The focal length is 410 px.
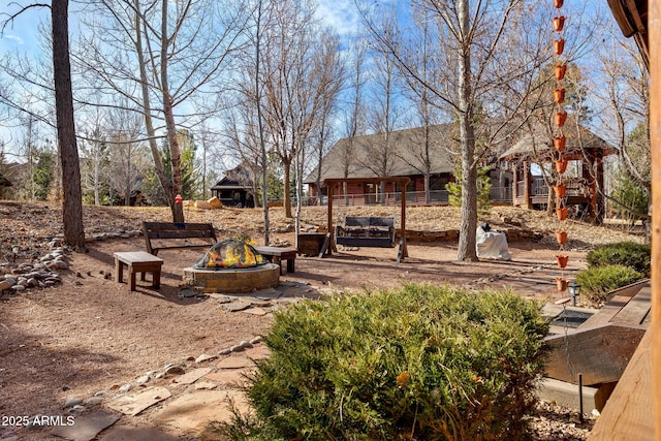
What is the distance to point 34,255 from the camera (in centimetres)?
785

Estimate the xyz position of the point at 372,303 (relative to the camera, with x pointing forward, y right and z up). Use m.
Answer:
(2.29, 0.24, -0.46)

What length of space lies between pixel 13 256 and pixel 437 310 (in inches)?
329

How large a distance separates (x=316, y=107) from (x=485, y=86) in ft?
20.3

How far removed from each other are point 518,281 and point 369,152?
2288 cm

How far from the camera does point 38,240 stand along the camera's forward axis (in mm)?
8891

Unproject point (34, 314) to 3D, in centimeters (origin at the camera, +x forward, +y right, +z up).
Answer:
(529, -385, -122)

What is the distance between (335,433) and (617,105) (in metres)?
8.15

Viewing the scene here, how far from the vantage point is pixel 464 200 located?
10.5m

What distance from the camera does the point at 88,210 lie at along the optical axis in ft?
43.9

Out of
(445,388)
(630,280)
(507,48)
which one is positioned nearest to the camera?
(445,388)

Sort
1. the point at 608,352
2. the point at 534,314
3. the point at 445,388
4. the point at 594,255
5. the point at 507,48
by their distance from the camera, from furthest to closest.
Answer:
1. the point at 507,48
2. the point at 594,255
3. the point at 608,352
4. the point at 534,314
5. the point at 445,388

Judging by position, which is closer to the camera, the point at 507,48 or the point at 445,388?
the point at 445,388

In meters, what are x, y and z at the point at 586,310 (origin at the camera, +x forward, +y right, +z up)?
(4.49, 2.82, -0.99)

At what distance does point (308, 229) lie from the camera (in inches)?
584

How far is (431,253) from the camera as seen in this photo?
12641 millimetres

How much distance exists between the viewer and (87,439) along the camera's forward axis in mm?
2396

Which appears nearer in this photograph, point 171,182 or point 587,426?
point 587,426

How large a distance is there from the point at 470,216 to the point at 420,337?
30.0 feet

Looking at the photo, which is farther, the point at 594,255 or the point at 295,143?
the point at 295,143

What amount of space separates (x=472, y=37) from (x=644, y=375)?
9.18 m

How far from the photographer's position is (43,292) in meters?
6.15

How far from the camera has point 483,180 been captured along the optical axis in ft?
62.2
